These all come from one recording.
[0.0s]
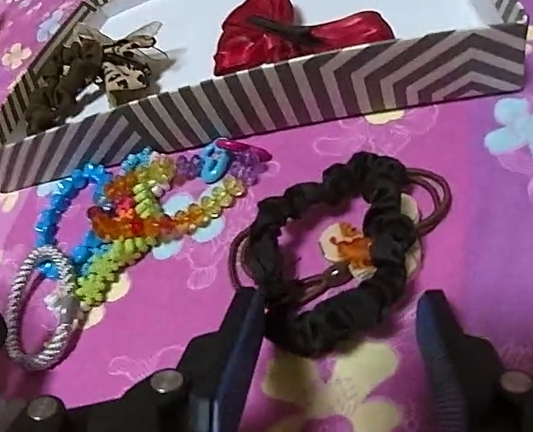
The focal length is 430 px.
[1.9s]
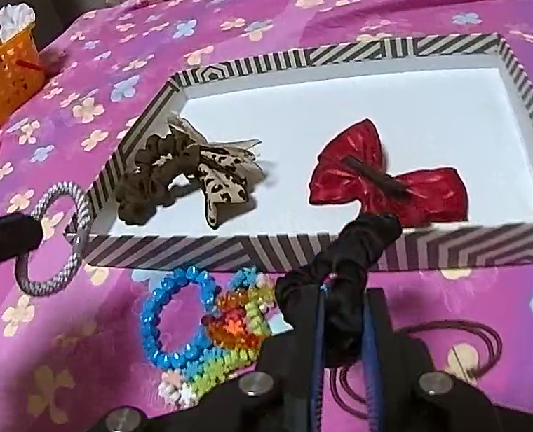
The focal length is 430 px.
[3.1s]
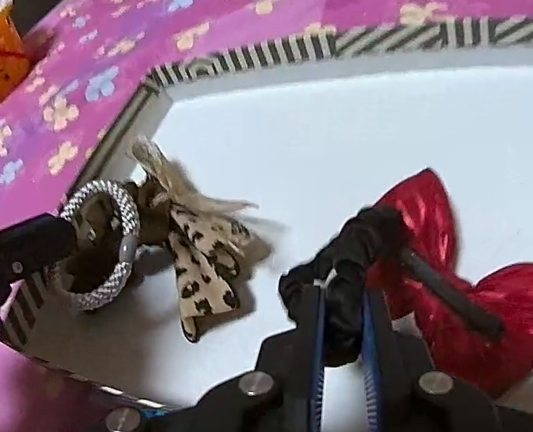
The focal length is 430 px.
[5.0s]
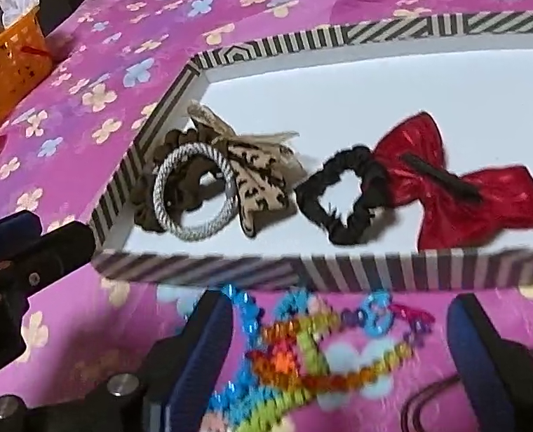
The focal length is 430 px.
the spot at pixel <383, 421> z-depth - 16.4 cm
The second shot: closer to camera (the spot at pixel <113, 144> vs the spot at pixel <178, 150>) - the spot at pixel <178, 150>
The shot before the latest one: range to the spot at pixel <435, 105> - 22.6 cm
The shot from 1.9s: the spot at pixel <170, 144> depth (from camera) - 32.9 cm
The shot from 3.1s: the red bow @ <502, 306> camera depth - 13.4 cm
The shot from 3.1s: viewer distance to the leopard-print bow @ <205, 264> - 19.7 cm
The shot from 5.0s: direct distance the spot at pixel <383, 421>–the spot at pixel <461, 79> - 24.7 cm
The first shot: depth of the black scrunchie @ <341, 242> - 14.3 cm
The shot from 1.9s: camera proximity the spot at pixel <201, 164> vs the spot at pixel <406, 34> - the spot at pixel <201, 164>
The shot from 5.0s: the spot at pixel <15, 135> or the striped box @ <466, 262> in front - the striped box @ <466, 262>
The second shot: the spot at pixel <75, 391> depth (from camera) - 23.5 cm
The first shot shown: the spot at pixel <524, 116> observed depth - 14.9 cm
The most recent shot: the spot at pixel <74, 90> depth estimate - 54.4 cm
